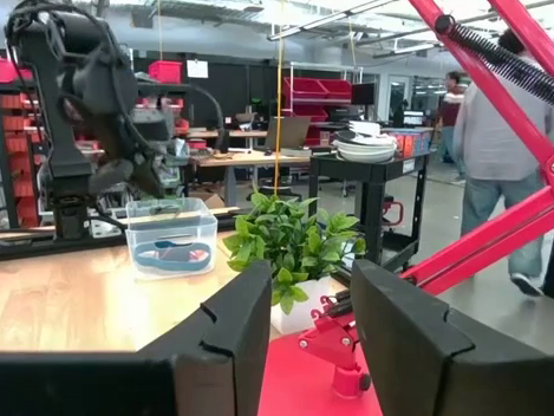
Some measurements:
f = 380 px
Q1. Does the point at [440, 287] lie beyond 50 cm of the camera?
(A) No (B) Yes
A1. A

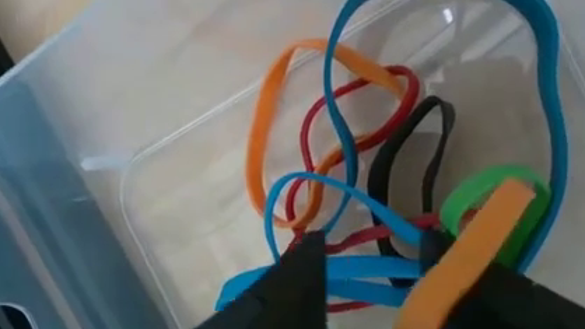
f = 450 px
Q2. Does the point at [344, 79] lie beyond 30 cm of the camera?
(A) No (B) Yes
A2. A

